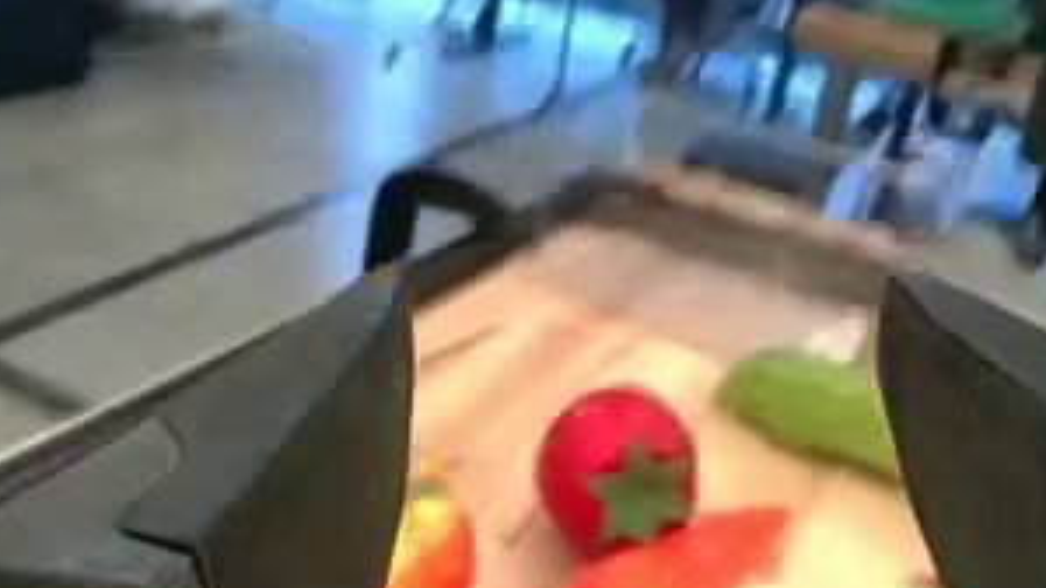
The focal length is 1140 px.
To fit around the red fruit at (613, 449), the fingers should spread 0.062 metres.
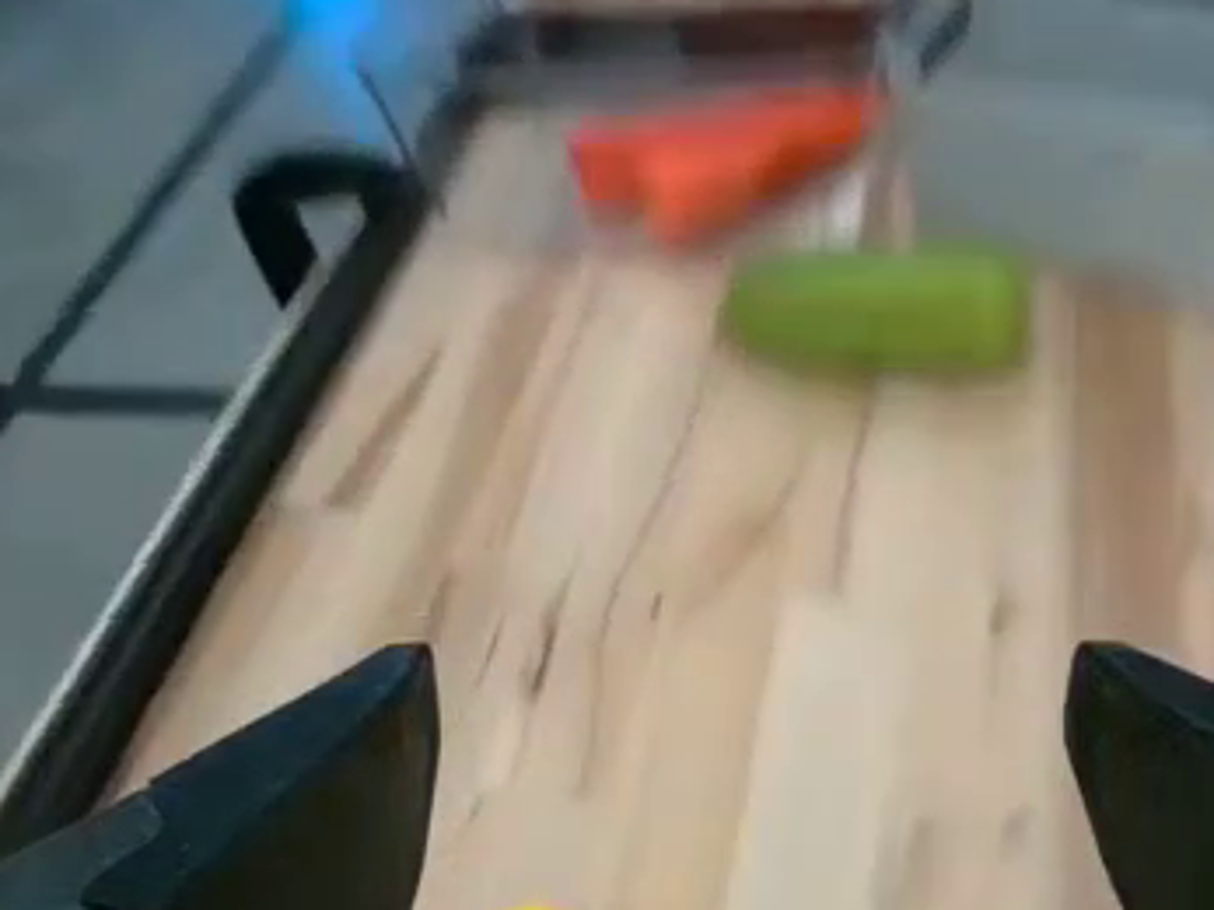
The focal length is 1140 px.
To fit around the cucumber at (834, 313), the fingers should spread 0.045 metres.
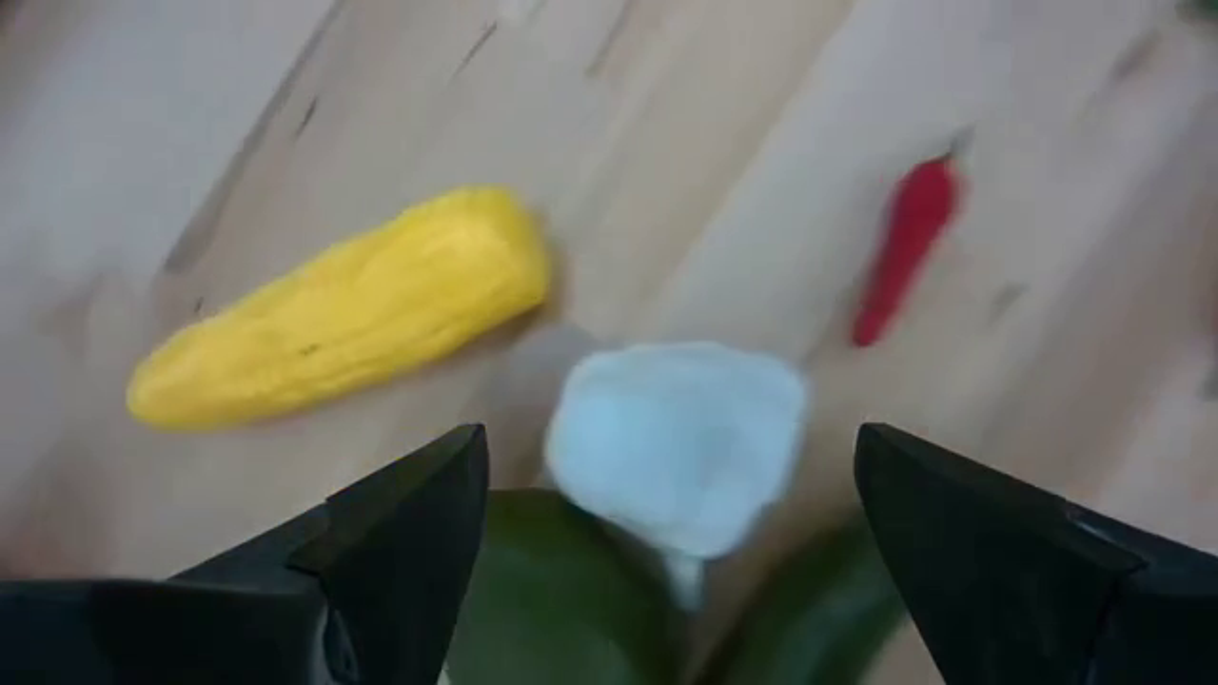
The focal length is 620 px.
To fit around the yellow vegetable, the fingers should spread 0.034 metres.
